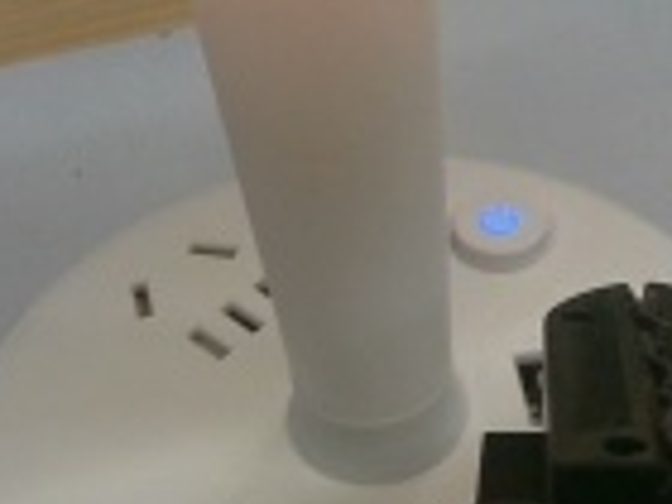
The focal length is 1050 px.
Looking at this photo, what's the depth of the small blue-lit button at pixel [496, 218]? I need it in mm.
roughly 166 mm

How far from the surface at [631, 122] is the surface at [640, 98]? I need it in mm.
roughly 9 mm

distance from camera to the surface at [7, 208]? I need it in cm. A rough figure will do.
roughly 23 cm

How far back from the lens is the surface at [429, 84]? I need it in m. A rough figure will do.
roughly 0.10 m

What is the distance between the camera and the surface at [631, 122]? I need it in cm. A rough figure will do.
roughly 23 cm

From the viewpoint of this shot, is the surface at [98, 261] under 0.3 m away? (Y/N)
Y

